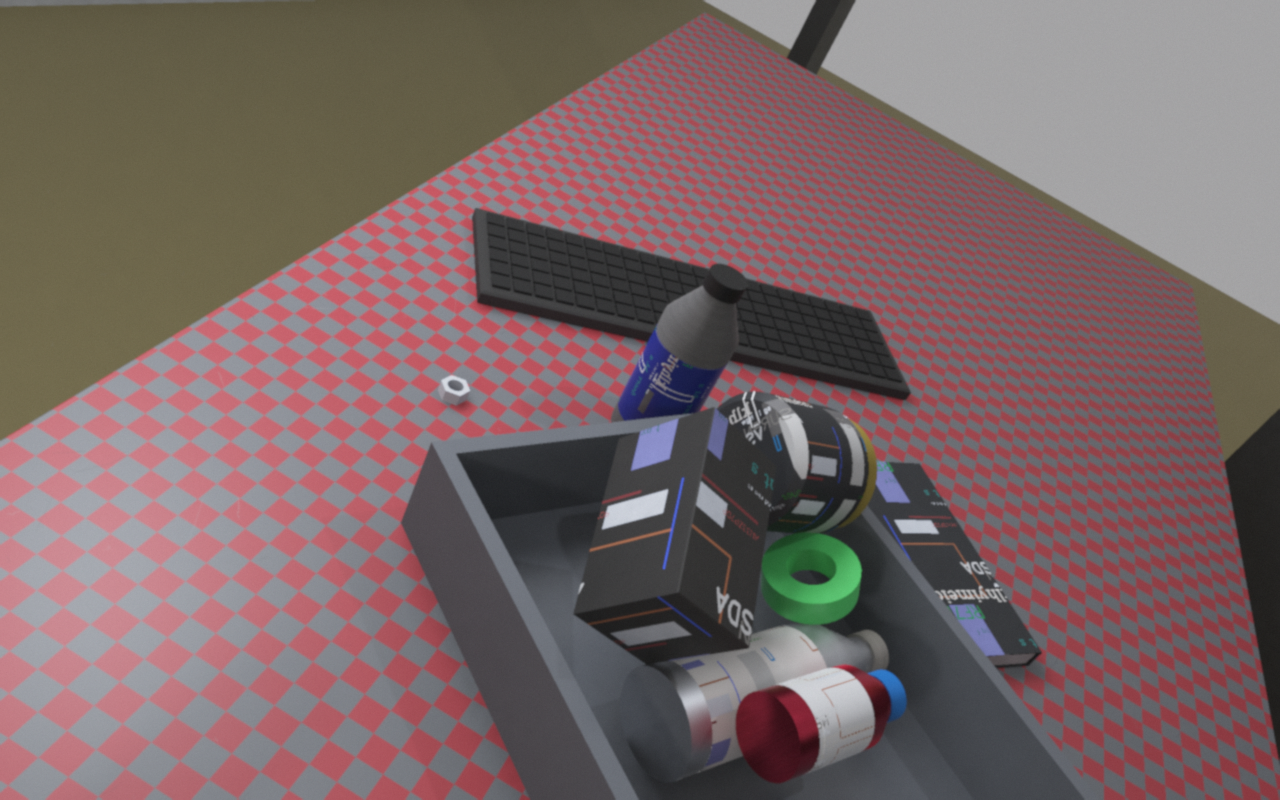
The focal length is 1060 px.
camera to point [196, 298] distance pls
Options: 3026 millimeters | 1466 millimeters | 1020 millimeters | 2106 millimeters
2106 millimeters

camera to the box at [679, 541] distance pls
Options: 552 millimeters | 340 millimeters
552 millimeters

camera to the bottle at [710, 690] distance pls
Options: 589 millimeters | 962 millimeters
589 millimeters

